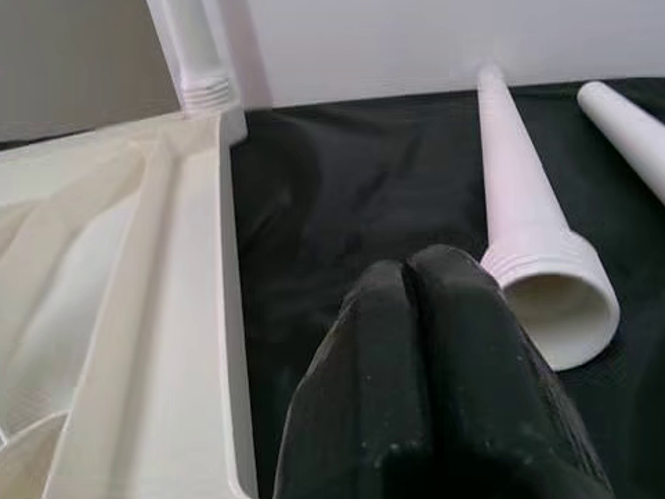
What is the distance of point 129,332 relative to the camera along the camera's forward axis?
29.4 cm

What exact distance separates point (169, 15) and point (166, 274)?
300 millimetres

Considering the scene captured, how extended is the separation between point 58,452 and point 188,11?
0.443 m

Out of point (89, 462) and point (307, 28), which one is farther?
point (307, 28)

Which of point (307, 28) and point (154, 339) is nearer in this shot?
point (154, 339)

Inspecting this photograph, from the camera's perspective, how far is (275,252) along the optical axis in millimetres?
381

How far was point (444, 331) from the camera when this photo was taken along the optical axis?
0.218 ft

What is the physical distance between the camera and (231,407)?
0.227 metres

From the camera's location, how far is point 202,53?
54.8 cm

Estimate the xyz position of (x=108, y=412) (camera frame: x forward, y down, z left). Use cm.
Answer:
(24.3, 6.8, 9.4)

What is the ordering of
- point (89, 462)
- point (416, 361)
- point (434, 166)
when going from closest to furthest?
point (416, 361) < point (89, 462) < point (434, 166)

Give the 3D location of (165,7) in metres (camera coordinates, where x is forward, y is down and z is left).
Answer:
(0.529, -0.230, 0.158)

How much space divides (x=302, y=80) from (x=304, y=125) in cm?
5.7

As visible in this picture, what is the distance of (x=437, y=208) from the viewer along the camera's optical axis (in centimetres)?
39.4

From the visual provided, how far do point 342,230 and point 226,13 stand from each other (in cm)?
33.0

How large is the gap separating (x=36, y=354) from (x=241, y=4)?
1.373 feet

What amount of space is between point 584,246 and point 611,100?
0.240 metres

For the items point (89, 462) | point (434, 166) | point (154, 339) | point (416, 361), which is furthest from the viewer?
point (434, 166)

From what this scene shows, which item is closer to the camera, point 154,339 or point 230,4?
point 154,339

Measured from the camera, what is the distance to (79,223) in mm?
462

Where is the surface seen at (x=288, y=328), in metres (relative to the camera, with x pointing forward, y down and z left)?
(0.309, 0.042, 0.024)

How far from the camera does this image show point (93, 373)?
0.836 feet

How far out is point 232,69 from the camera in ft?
2.026
